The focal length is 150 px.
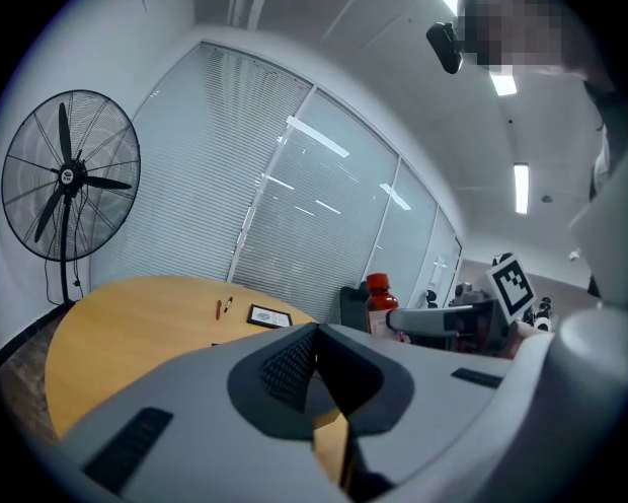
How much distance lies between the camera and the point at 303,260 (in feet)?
3.753

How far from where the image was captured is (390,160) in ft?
4.575

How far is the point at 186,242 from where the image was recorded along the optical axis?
0.787 m

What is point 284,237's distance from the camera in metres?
1.055

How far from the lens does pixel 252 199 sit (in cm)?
92.4

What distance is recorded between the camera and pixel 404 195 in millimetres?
1555

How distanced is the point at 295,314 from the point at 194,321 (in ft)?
1.660

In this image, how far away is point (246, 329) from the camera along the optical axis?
52.2cm

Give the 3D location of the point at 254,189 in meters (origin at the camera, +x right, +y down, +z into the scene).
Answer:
(-0.387, -0.407, 0.918)

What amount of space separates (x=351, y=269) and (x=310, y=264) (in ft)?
1.395

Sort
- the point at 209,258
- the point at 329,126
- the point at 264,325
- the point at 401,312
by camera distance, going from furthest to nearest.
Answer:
the point at 329,126 > the point at 209,258 > the point at 264,325 > the point at 401,312

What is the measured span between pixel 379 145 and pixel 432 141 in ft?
4.388

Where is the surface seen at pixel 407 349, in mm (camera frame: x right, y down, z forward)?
(46, 48, 60)

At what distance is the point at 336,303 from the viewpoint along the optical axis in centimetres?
135.4

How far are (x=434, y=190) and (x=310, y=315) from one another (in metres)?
2.456

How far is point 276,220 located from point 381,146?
133.0 cm

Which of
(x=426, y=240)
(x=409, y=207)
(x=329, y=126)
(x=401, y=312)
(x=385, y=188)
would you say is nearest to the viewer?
(x=401, y=312)

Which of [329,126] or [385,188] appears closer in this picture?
[329,126]

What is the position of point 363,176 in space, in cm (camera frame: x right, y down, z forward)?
(44.5, -67.8, 126.7)

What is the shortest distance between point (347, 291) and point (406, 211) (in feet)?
3.908

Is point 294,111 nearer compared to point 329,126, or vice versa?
point 294,111

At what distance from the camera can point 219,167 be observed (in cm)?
79.8

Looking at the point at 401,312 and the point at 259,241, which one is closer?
the point at 401,312
